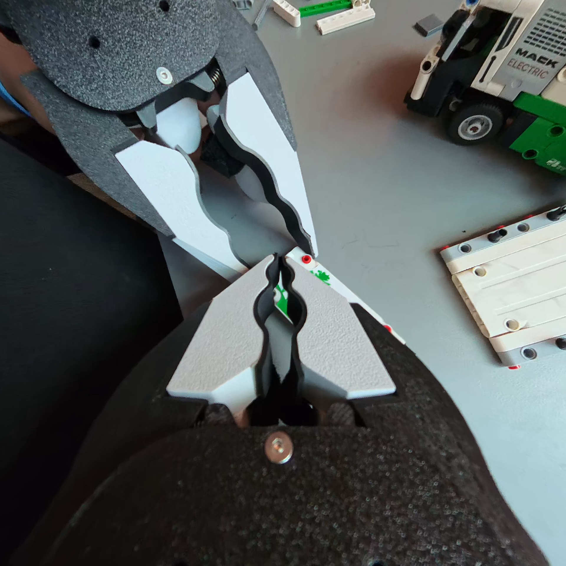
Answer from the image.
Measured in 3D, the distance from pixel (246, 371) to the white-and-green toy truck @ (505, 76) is 196 mm.
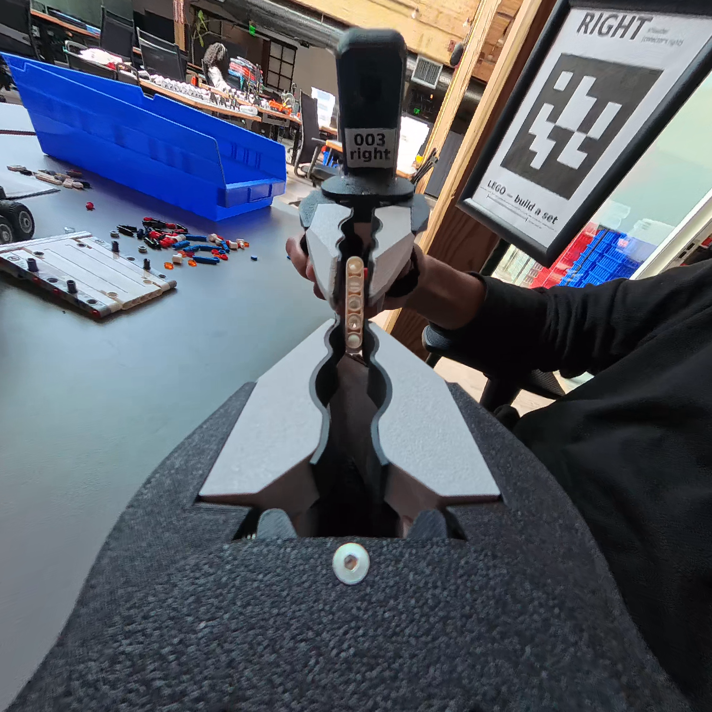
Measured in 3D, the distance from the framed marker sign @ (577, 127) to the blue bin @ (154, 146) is 591 mm.
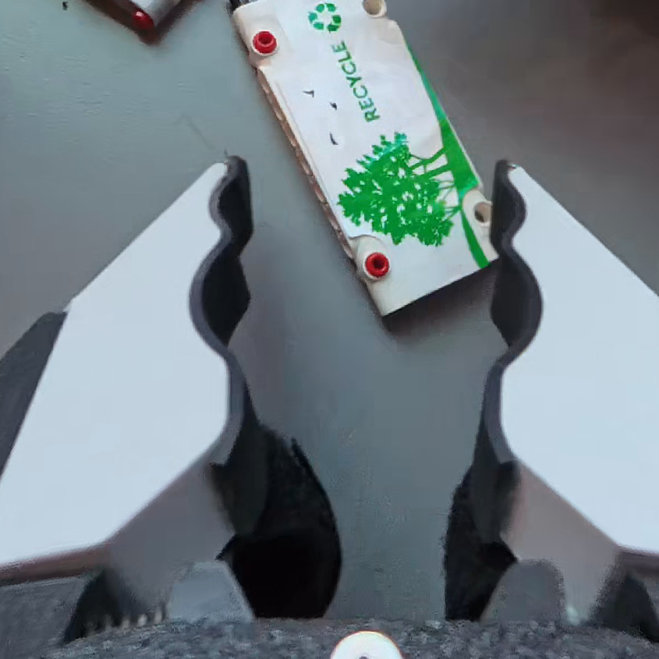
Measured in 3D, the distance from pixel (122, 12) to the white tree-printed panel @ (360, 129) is 70 mm.
